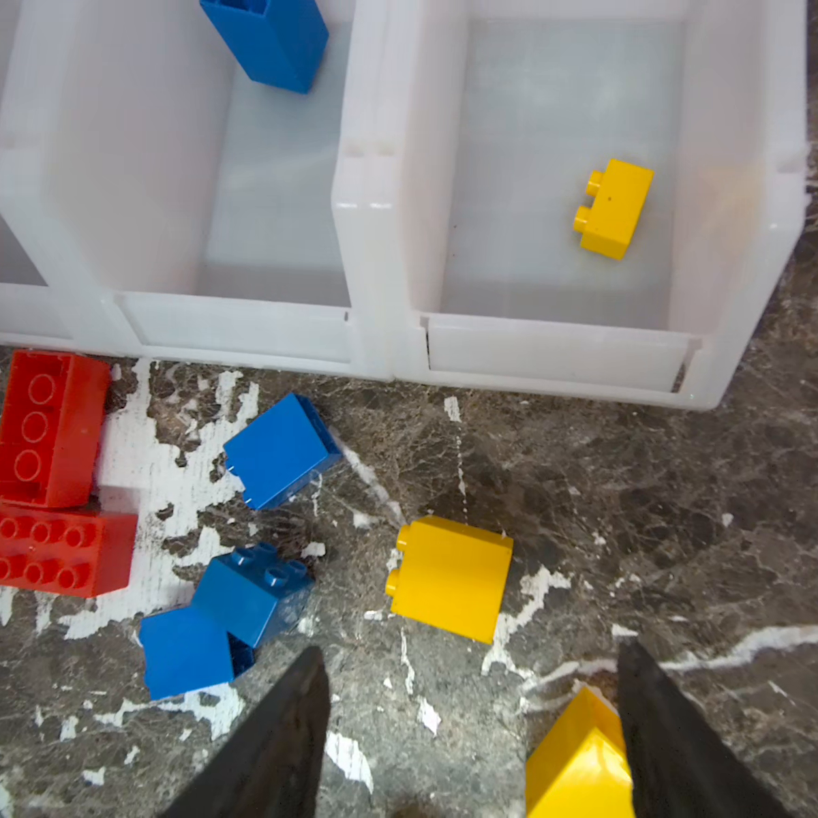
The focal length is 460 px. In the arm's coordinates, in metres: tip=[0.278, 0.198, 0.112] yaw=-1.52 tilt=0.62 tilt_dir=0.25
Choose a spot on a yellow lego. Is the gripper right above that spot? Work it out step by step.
Yellow lego: at (448, 581)
Where the gripper would land: (492, 590)
Offset right in the image ~ -0.016 m
Offset up in the image ~ 0.003 m
Image right, in the arm's axes = (cos(yaw), sin(yaw)) = (cos(-1.52), sin(-1.52)) = (0.051, -0.999)
Image up, in the arm's axes = (-sin(yaw), cos(yaw)) = (0.999, 0.051)
Move = offset right * image right + offset up * image up = -0.016 * (0.051, -0.999) + 0.003 * (0.999, 0.051) = (0.002, 0.016) m
New position = tip + move = (0.278, 0.198) + (0.002, 0.016) = (0.280, 0.214) m
Distance to move = sqrt(0.002**2 + 0.016**2) = 0.016 m
Lined up (within 0.02 m)? 0.016 < 0.02, so yes
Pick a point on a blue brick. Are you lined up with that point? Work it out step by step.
Blue brick: at (198, 657)
Where the gripper would land: (492, 590)
Offset right in the image ~ -0.124 m
Offset up in the image ~ -0.032 m
Image right, in the arm's axes = (cos(yaw), sin(yaw)) = (cos(-1.52), sin(-1.52)) = (0.051, -0.999)
Image up, in the arm's axes = (-sin(yaw), cos(yaw)) = (0.999, 0.051)
Move = offset right * image right + offset up * image up = -0.124 * (0.051, -0.999) + (-0.032) * (0.999, 0.051) = (-0.038, 0.122) m
New position = tip + move = (0.278, 0.198) + (-0.038, 0.122) = (0.240, 0.320) m
Distance to move = sqrt((-0.038)**2 + 0.122**2) = 0.128 m
Lined up (within 0.02 m)? 0.128 >= 0.02, so no
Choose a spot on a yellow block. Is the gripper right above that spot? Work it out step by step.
Yellow block: at (579, 776)
Where the gripper would land: (492, 590)
Offset right in the image ~ 0.029 m
Offset up in the image ~ -0.057 m
Image right, in the arm's axes = (cos(yaw), sin(yaw)) = (cos(-1.52), sin(-1.52)) = (0.051, -0.999)
Image up, in the arm's axes = (-sin(yaw), cos(yaw)) = (0.999, 0.051)
Move = offset right * image right + offset up * image up = 0.029 * (0.051, -0.999) + (-0.057) * (0.999, 0.051) = (-0.055, -0.032) m
New position = tip + move = (0.278, 0.198) + (-0.055, -0.032) = (0.223, 0.166) m
Distance to move = sqrt((-0.055)**2 + (-0.032)**2) = 0.064 m
Lined up (within 0.02 m)? 0.064 >= 0.02, so no
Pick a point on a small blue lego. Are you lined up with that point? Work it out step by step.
Small blue lego: at (279, 452)
Where the gripper would land: (492, 590)
Offset right in the image ~ -0.092 m
Offset up in the image ~ 0.047 m
Image right, in the arm's axes = (cos(yaw), sin(yaw)) = (cos(-1.52), sin(-1.52)) = (0.051, -0.999)
Image up, in the arm's axes = (-sin(yaw), cos(yaw)) = (0.999, 0.051)
Move = offset right * image right + offset up * image up = -0.092 * (0.051, -0.999) + 0.047 * (0.999, 0.051) = (0.042, 0.094) m
New position = tip + move = (0.278, 0.198) + (0.042, 0.094) = (0.320, 0.292) m
Distance to move = sqrt(0.042**2 + 0.094**2) = 0.103 m
Lined up (within 0.02 m)? 0.103 >= 0.02, so no
